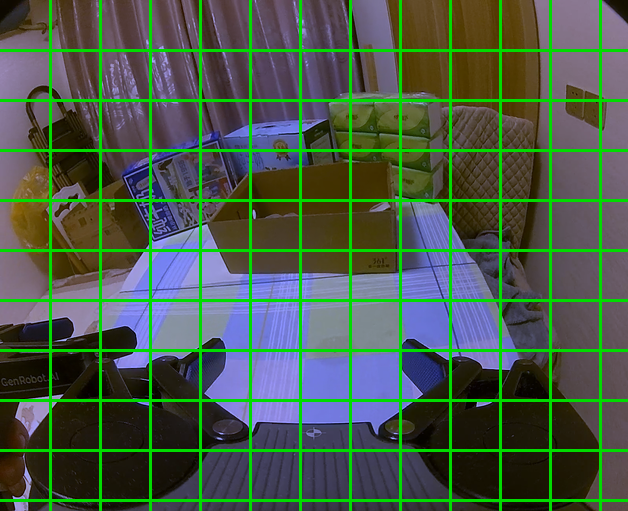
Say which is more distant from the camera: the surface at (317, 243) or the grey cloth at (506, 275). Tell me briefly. I'd go with the grey cloth at (506, 275).
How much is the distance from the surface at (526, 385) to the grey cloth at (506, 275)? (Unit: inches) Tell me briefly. 34.6 inches
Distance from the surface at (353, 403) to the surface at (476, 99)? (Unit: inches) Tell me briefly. Straight line: 33.6 inches.
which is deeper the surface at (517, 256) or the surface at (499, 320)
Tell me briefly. The surface at (517, 256), it's more distant.
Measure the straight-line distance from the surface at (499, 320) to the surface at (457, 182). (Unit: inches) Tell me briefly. Close to 21.0 inches.
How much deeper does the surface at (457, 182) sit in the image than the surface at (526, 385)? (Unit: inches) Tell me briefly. The gap is 27.8 inches.
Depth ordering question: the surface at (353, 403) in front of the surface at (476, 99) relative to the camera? yes
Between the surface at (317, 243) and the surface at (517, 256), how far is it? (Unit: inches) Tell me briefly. roughly 32.1 inches
